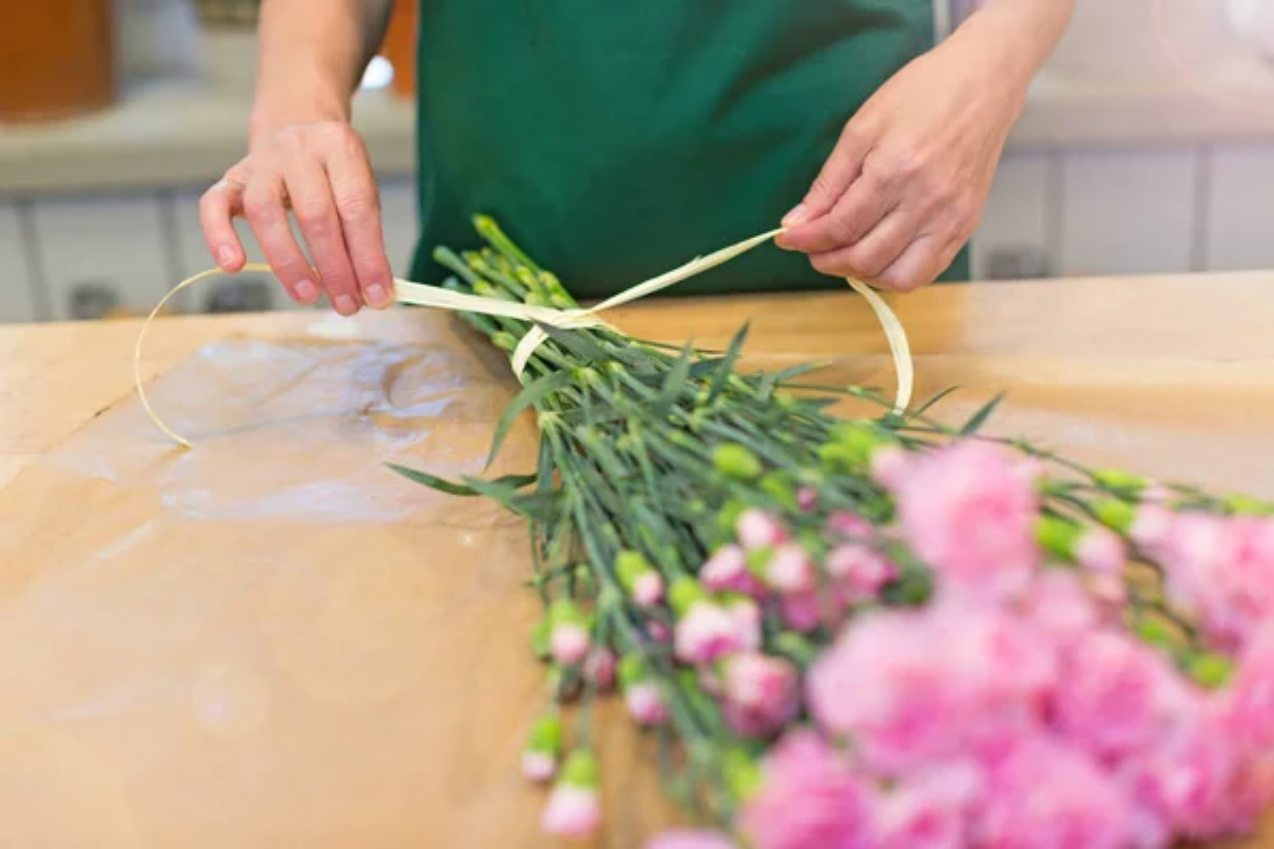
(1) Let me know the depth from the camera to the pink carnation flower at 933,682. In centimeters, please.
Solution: 57.4 cm
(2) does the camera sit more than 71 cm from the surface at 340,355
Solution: yes
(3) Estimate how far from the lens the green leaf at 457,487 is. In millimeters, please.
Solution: 840 mm
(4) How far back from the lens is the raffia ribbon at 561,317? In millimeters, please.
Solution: 953 mm
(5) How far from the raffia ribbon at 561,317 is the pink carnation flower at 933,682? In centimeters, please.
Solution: 42.1 cm
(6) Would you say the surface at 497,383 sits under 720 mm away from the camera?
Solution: no
